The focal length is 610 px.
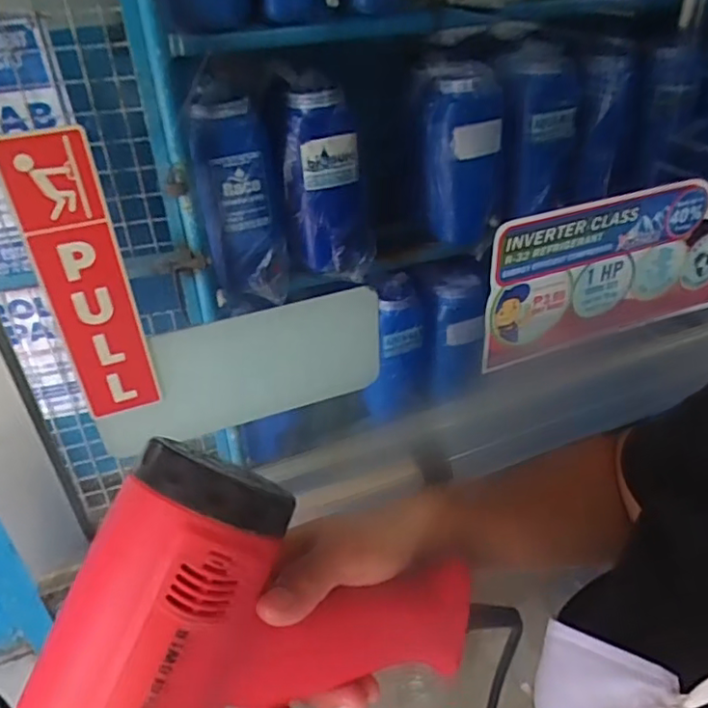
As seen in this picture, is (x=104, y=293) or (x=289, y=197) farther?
(x=289, y=197)

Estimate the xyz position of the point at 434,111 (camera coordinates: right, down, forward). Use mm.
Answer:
(200, -603, 1517)

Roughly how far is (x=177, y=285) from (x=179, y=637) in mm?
1116

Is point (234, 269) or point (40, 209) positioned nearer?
point (40, 209)

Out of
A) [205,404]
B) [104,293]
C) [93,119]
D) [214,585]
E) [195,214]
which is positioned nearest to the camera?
[214,585]

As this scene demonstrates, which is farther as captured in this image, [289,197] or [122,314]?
[289,197]

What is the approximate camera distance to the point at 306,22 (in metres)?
1.195

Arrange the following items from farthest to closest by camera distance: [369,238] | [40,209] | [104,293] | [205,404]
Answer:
[369,238] > [205,404] > [104,293] > [40,209]

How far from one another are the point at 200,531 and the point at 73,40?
3.724ft

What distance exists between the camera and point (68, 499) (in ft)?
1.482

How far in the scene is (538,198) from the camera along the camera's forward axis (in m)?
1.723

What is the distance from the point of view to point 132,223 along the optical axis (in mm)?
1221

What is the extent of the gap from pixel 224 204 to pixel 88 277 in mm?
936

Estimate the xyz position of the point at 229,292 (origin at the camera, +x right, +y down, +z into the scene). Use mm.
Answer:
(-287, -141, 1400)

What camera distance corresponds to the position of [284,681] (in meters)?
0.276

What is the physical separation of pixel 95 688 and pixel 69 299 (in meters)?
0.244

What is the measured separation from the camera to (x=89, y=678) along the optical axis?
0.224 meters

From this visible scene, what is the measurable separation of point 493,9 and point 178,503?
4.835 feet

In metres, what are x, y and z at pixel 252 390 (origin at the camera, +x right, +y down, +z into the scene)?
(-0.080, 0.029, 0.481)

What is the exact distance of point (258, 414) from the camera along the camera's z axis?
1.627 feet

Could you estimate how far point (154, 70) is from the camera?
1138 mm

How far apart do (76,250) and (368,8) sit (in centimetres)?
114.7

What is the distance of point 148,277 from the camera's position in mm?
1241
